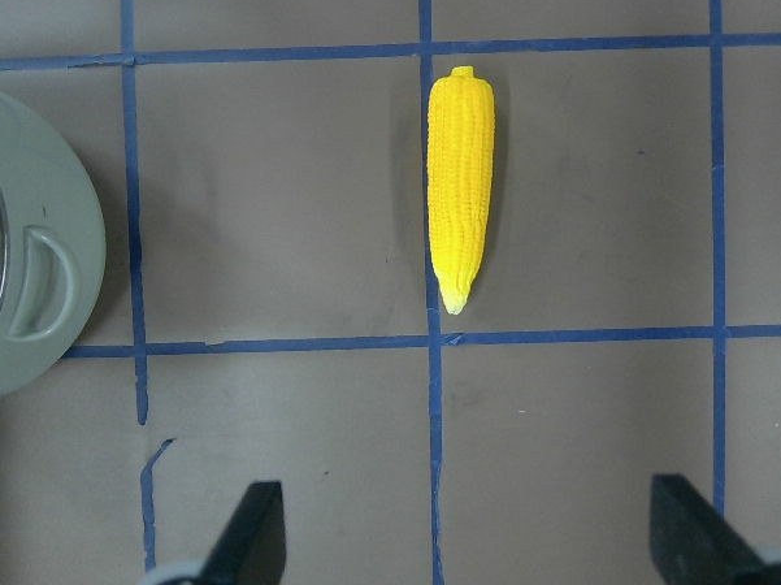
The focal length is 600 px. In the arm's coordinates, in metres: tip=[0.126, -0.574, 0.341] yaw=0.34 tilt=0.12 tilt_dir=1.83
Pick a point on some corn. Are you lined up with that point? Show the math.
Corn: pixel (460, 109)
Going straight down, the gripper lands at: (434, 350)
Gap right in the picture ≈ 0.022 m
Gap up in the picture ≈ 0.183 m
Picture right, in the arm's axes = (cos(yaw), sin(yaw)) = (cos(0.34), sin(0.34)) = (0.943, 0.333)
Picture up, in the arm's axes = (-sin(yaw), cos(yaw)) = (-0.333, 0.943)
Move = gap right × picture right + gap up × picture up = 0.022 × (0.943, 0.333) + 0.183 × (-0.333, 0.943) = (-0.040, 0.180) m
Goal = tip + move = (0.126, -0.574) + (-0.040, 0.180) = (0.086, -0.394) m
Length of the move = √((-0.040)² + 0.180²) = 0.184 m
Lined up (within 0.02 m)? 0.184 ≥ 0.02, so no
